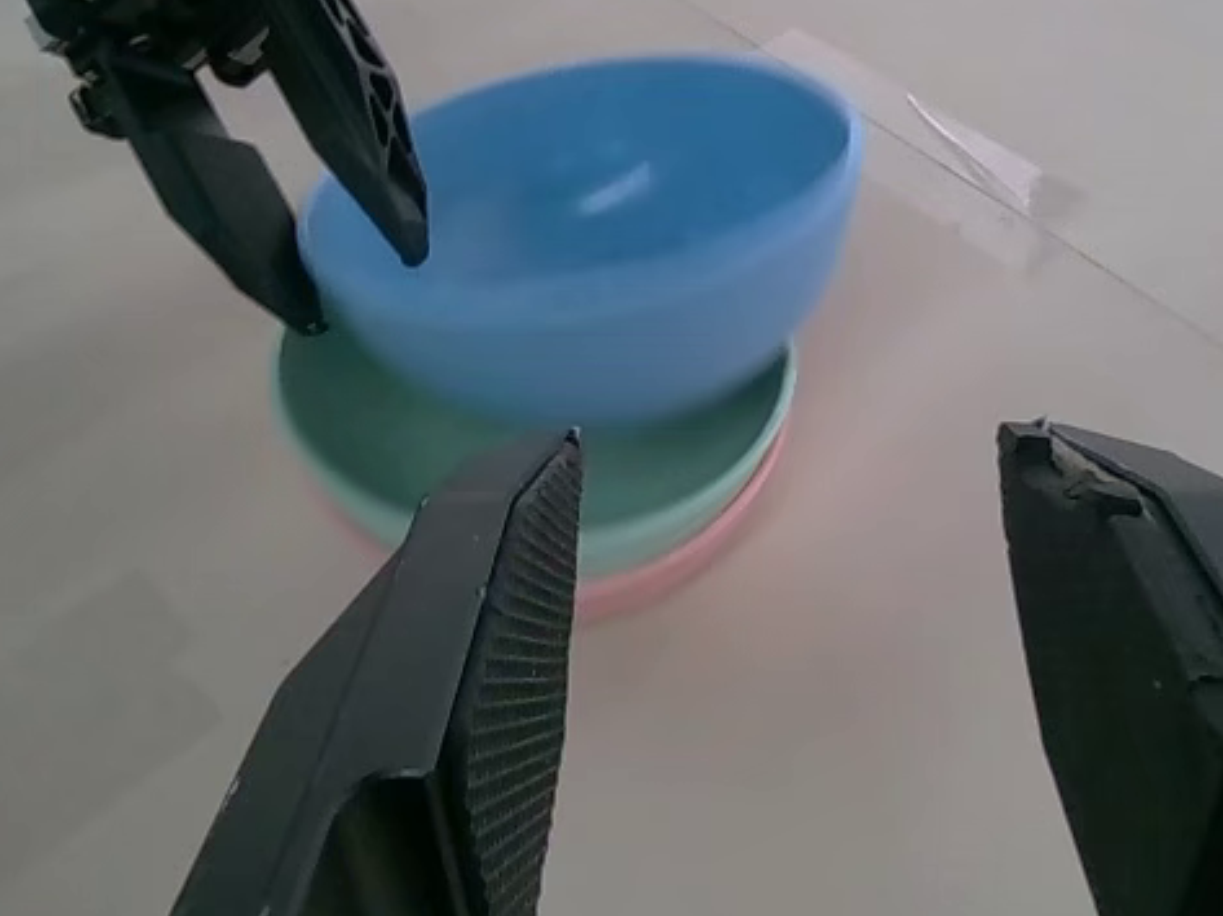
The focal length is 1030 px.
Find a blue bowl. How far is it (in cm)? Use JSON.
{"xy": [639, 216], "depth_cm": 30.4}
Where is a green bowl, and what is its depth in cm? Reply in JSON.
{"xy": [668, 482], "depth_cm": 24.9}
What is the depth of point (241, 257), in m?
0.223
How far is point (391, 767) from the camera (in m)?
0.058
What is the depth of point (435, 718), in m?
0.061
